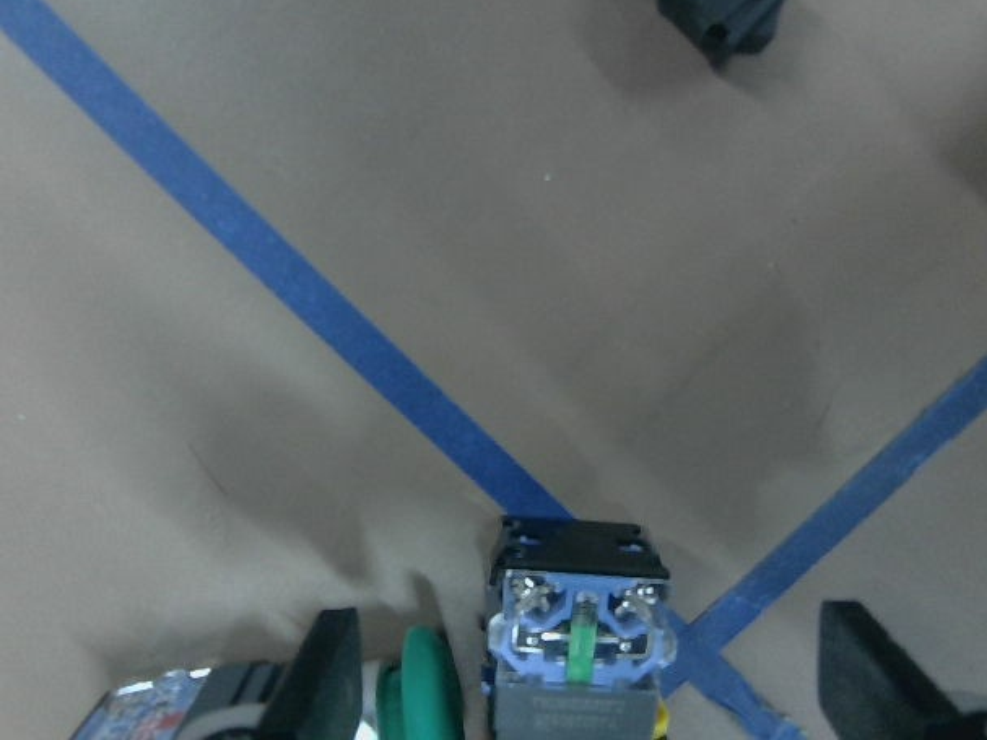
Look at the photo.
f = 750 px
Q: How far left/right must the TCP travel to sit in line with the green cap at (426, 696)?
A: For the green cap at (426, 696): 3.2 centimetres to the left.
